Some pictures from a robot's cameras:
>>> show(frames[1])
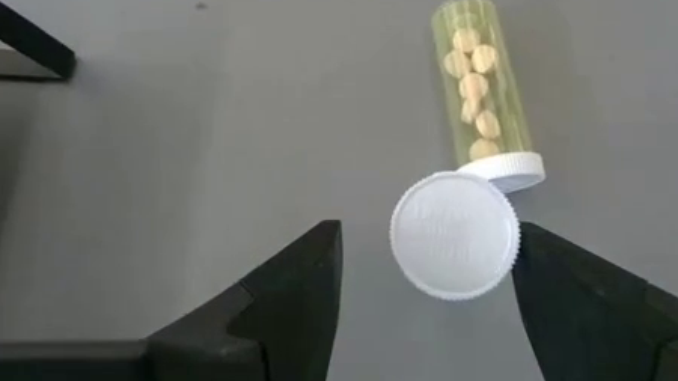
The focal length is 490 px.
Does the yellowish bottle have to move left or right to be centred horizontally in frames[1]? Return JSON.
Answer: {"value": "left"}
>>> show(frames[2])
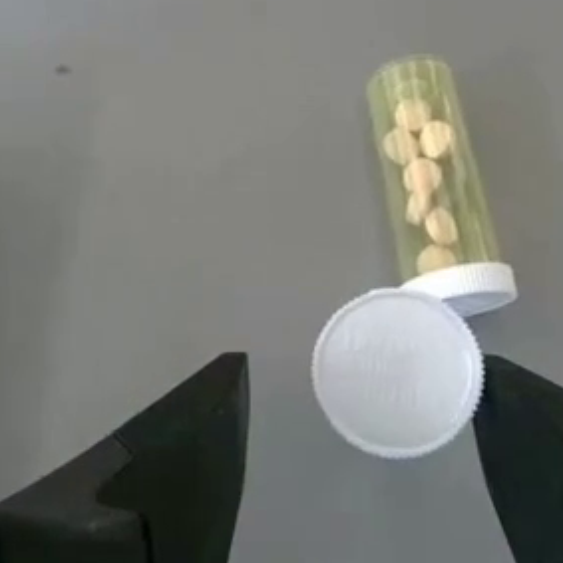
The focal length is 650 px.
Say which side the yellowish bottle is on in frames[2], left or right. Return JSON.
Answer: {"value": "right"}
